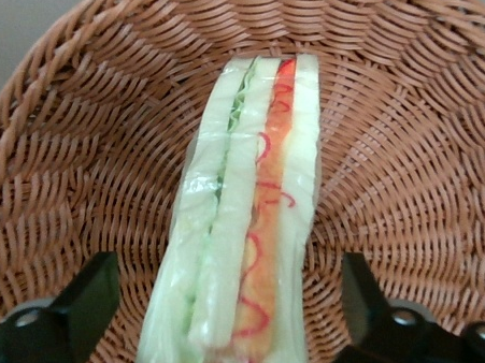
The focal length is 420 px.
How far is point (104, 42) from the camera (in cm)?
18.5
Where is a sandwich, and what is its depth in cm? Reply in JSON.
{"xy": [245, 221], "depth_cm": 14.2}
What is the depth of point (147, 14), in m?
0.183
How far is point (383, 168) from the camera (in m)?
0.225
